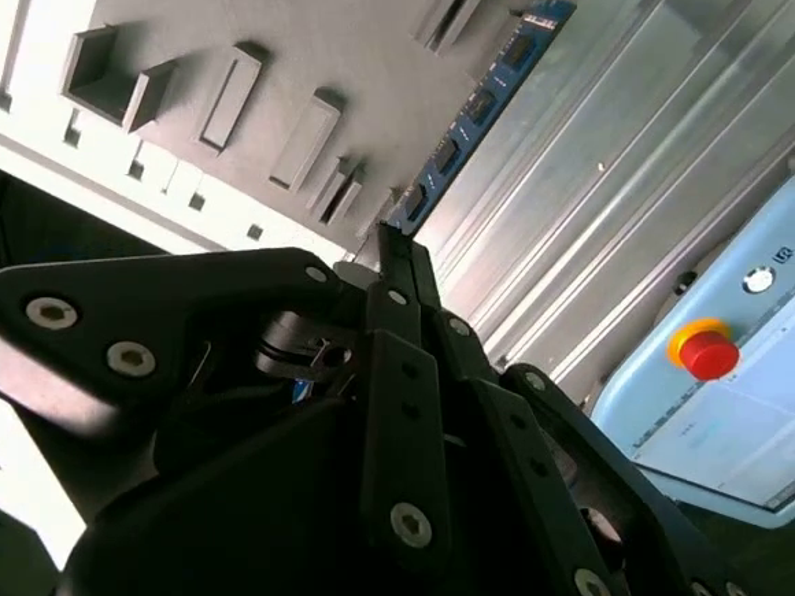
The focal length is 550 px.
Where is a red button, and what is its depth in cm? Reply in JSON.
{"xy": [709, 354], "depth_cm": 31.2}
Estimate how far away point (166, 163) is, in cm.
32.5
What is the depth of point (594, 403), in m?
0.369
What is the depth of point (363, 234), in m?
0.338
